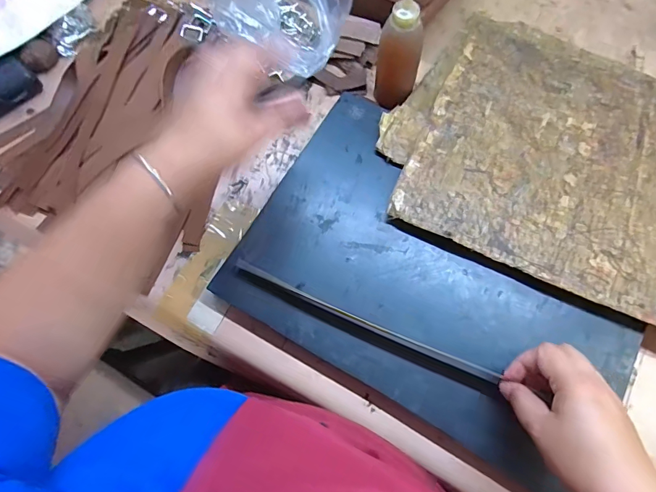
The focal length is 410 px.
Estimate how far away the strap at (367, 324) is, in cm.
41.8
